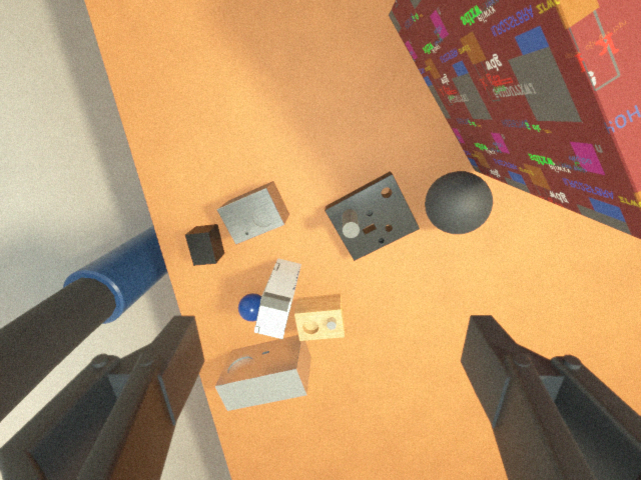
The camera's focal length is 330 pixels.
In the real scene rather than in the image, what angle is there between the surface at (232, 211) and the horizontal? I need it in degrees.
0
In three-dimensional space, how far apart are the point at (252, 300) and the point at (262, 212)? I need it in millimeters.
133
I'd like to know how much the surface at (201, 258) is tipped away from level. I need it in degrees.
0
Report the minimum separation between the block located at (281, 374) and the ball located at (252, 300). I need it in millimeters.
54
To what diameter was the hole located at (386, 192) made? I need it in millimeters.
13
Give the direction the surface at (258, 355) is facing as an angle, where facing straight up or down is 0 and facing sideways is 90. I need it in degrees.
90
